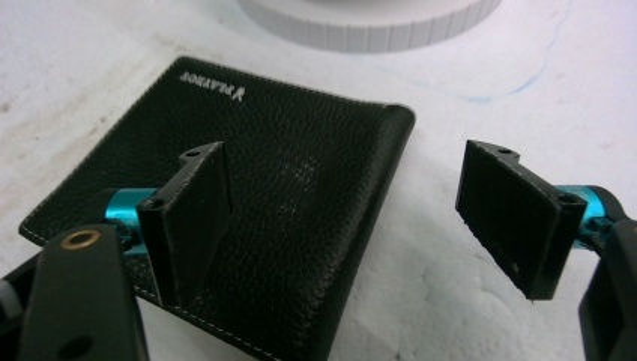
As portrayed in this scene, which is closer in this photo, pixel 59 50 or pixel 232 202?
pixel 232 202

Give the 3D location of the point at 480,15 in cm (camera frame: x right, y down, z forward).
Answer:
(8.3, -8.4, 16.6)

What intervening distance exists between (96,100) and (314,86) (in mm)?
105

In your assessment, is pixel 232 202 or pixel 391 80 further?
pixel 391 80

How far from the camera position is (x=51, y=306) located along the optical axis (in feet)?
0.154

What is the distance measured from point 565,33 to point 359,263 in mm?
160

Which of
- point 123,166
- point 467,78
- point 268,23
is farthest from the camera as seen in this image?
point 268,23

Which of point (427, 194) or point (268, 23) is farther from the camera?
point (268, 23)

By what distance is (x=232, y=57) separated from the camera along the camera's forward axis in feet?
0.542

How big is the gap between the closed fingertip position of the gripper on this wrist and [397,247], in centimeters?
2.5

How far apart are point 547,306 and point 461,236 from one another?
0.105 feet

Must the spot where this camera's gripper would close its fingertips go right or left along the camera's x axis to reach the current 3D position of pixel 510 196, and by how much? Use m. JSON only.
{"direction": "right", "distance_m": 0.039}

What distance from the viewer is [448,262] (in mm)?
110

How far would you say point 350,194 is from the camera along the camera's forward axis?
10.6 cm

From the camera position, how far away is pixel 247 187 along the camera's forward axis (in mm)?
111

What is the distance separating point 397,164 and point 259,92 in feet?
0.204

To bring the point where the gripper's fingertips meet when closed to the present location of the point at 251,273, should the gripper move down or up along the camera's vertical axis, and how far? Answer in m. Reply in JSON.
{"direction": "down", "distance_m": 0.021}

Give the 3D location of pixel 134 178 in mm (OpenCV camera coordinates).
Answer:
(-63, -1, 111)

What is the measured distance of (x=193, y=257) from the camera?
7.6 cm

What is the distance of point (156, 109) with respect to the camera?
5.20 inches

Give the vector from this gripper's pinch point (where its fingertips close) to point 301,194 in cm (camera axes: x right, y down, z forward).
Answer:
(-1.4, -0.2, -0.4)

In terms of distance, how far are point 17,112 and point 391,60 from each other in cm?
18.2

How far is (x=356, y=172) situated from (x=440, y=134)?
0.161 ft

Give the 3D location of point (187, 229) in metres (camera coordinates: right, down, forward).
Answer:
(-0.030, 0.011, 0.074)

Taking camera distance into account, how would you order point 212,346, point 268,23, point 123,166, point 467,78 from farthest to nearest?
point 268,23 → point 467,78 → point 123,166 → point 212,346

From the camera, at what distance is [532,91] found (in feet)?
0.477

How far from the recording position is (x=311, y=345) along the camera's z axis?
8.7 centimetres
